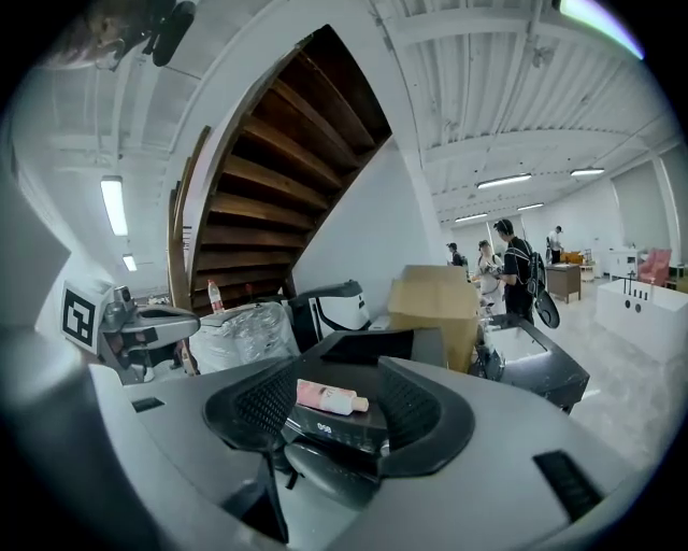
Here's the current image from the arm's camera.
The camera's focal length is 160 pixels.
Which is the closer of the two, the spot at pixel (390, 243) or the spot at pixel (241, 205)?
The spot at pixel (241, 205).

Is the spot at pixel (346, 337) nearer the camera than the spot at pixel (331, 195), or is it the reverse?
The spot at pixel (346, 337).

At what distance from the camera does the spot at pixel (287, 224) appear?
1.49m.

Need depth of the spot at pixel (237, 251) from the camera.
1.40m.

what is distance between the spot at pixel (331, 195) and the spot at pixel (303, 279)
1.08m.

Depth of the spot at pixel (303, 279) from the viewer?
2.07m.

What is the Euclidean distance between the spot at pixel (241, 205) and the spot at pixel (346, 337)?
1.17m.

